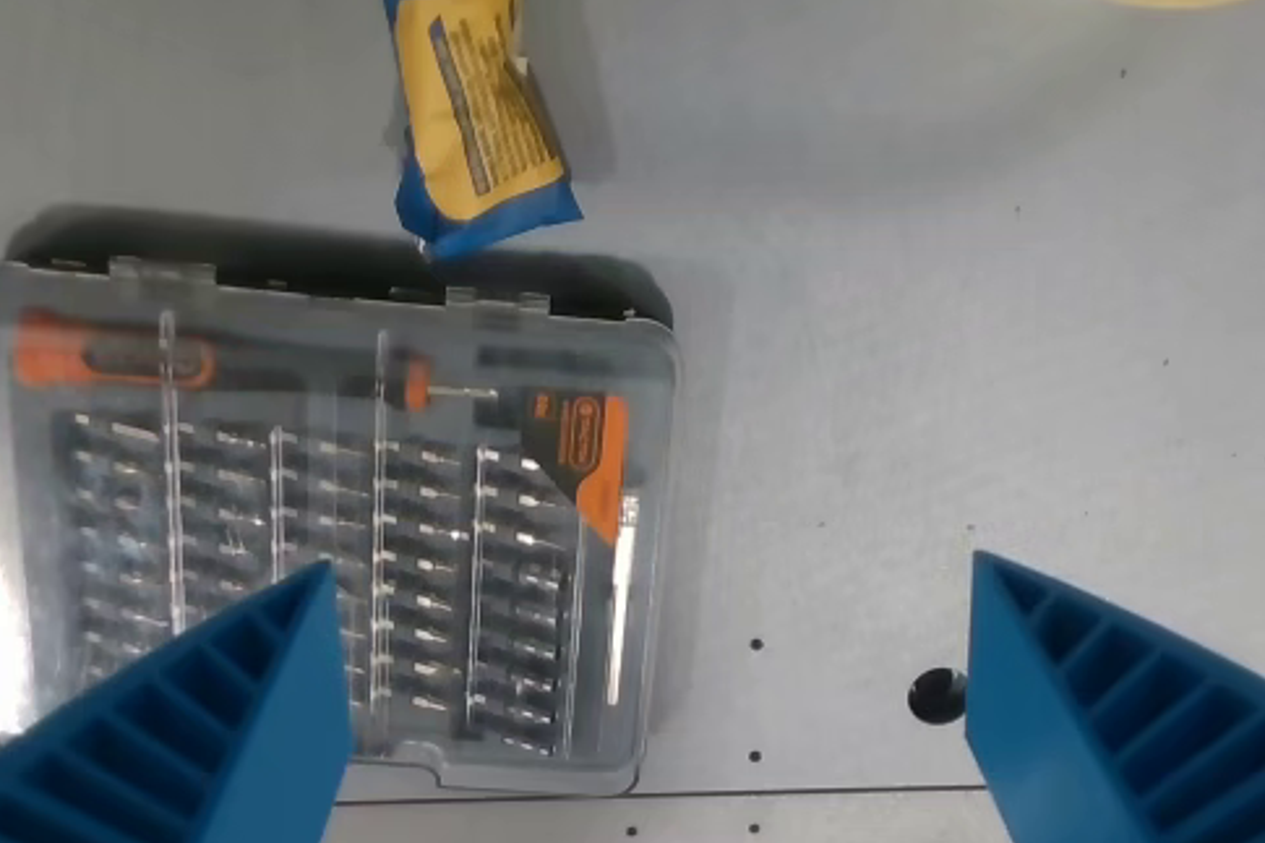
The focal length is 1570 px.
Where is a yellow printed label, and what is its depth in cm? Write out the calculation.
Pixel: (478, 121)
Edge pixels: (409, 110), (528, 83)
Span in the image = √((528 - 409)² + (110 - 83)²) = 122 px
True span ≈ 2.7 cm
Distance = focal length × true span / span in the image = 1570 × 2.7 / 122 = 34.7 cm
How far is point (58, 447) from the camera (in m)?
0.387
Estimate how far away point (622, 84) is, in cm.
37.5
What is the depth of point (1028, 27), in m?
0.371
